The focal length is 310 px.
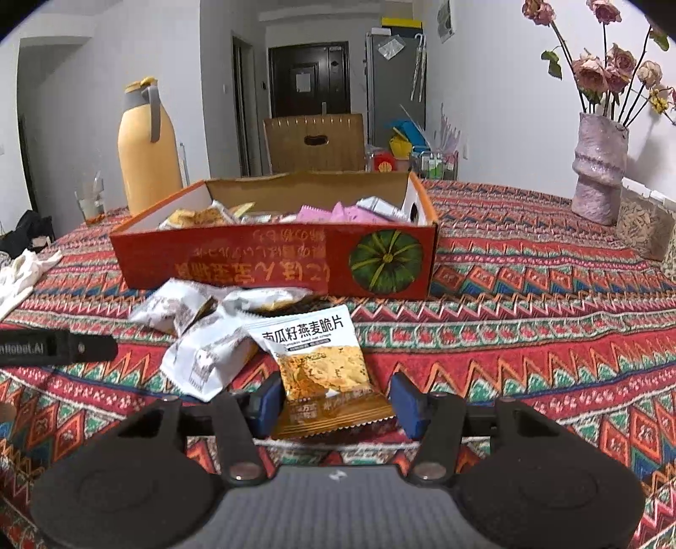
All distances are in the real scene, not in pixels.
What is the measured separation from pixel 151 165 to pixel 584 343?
2.459 feet

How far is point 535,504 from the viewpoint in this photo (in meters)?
0.039

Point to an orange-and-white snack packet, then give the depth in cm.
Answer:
(321, 359), 15.3 cm

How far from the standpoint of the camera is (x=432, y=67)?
2077 millimetres

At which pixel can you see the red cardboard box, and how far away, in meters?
(271,262), 0.257 meters

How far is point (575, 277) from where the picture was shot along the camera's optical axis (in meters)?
0.287

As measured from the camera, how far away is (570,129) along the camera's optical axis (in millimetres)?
658

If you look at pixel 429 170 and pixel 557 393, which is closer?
pixel 557 393

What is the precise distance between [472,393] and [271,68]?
5139mm

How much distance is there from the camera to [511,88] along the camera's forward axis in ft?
3.099

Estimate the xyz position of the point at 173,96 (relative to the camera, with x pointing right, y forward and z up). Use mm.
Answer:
(-1492, 2072, 1870)

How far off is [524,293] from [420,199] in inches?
5.61

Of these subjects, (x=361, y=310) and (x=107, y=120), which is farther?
(x=107, y=120)

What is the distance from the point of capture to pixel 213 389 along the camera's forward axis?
0.587 feet

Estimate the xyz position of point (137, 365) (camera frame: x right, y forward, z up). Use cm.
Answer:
(-15.5, 20.2, -4.7)

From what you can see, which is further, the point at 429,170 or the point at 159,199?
the point at 429,170

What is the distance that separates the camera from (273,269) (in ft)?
0.858

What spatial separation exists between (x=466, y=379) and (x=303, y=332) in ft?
0.355

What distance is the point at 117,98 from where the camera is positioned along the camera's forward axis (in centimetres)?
197.6
